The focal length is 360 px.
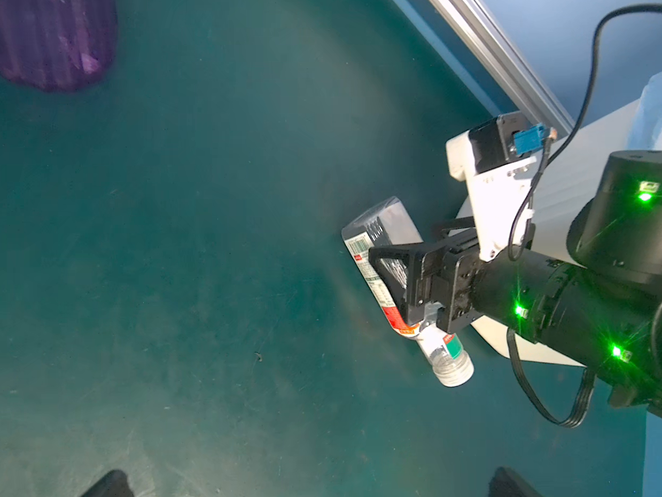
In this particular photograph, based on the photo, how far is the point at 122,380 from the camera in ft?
0.855

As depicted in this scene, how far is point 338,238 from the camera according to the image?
39.1 cm

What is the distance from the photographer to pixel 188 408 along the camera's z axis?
0.282m

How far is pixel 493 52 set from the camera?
48.1 centimetres

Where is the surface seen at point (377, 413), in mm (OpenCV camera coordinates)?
(48, 166, 380)

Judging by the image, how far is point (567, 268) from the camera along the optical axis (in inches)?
9.44

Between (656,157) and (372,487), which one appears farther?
(372,487)

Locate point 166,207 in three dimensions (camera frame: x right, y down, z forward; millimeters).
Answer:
(-142, -32, 301)

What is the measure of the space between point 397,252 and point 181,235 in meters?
0.183

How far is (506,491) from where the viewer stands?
83 millimetres

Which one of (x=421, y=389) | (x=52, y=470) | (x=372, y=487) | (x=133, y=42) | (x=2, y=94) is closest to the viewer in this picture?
(x=52, y=470)

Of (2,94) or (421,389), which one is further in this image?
(421,389)

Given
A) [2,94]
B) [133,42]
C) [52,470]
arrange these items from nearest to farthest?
[52,470], [2,94], [133,42]

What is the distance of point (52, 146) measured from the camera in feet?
0.870

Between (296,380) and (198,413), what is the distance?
9.3cm

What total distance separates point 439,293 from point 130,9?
13.63 inches

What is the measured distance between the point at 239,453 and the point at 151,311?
0.137 meters

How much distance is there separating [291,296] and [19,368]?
215mm

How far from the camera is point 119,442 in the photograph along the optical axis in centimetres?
25.2

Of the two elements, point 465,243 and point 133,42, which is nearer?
point 465,243

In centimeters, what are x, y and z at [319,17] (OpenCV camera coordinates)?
(-1.5, -24.8, 43.3)

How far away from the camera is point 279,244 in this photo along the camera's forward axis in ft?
1.156

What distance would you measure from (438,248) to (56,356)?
288mm
